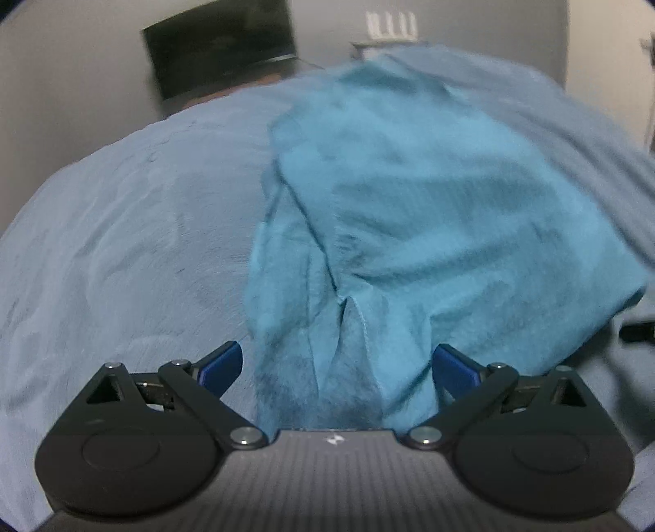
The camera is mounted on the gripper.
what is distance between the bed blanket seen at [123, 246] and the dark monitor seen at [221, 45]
Approximately 1448 millimeters.
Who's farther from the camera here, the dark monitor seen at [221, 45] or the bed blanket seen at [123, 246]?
The farther one is the dark monitor.
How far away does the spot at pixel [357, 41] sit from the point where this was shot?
1348 millimeters, roughly.
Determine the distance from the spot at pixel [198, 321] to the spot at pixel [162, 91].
Around 1659 millimeters.
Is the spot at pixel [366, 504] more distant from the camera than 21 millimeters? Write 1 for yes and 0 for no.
1
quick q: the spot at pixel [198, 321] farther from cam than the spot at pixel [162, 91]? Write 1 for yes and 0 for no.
0
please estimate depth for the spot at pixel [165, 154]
I'd say 476 millimeters.
